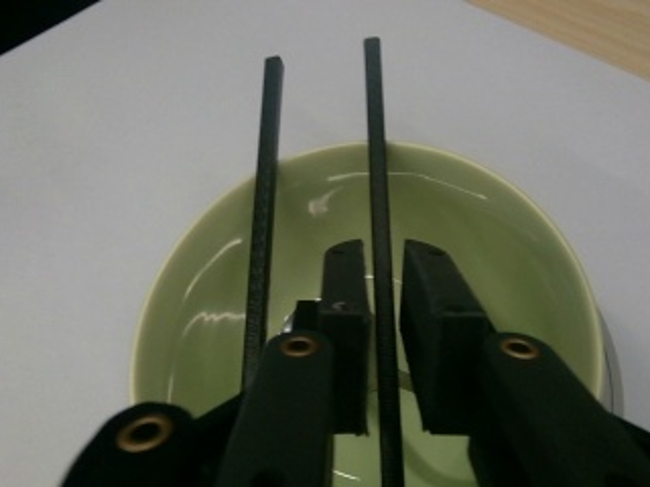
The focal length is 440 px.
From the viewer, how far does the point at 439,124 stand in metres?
0.237

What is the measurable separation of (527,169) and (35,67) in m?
0.352

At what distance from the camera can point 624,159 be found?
8.11 inches

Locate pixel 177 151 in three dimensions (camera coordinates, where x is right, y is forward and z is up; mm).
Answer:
(-86, 261, 54)

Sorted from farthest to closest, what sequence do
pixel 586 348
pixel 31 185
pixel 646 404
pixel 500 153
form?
pixel 31 185, pixel 500 153, pixel 646 404, pixel 586 348

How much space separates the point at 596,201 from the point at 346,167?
4.93 inches

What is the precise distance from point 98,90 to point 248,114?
0.393ft

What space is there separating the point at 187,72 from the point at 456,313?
285mm

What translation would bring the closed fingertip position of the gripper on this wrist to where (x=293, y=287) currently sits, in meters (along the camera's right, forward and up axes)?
(-0.025, 0.064, -0.009)

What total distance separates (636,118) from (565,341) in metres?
0.169

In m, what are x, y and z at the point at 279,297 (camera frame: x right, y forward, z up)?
(-0.018, 0.175, -0.021)

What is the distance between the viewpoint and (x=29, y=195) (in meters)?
0.264

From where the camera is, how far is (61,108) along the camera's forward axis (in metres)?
0.303

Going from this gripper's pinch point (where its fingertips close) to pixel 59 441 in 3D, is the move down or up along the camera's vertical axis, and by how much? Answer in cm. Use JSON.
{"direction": "down", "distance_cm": 7.4}

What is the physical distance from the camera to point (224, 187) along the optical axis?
240 mm

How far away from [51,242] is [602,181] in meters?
0.283

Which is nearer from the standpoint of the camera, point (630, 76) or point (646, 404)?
point (646, 404)

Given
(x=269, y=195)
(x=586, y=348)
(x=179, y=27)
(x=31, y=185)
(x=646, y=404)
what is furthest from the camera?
(x=179, y=27)

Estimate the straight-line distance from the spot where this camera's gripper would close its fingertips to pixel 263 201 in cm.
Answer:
3.7

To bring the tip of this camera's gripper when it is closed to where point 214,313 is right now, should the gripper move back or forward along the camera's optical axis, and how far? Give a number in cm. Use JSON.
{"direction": "forward", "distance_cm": 3.9}

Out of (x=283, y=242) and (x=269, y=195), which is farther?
(x=283, y=242)

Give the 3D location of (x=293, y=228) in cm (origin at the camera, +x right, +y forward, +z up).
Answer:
(-1.1, 16.3, 0.6)

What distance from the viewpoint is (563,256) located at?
0.377 feet

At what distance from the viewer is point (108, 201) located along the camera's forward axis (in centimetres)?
25.0

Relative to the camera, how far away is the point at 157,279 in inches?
5.23

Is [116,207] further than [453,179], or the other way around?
[116,207]

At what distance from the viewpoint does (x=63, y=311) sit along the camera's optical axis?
0.714ft
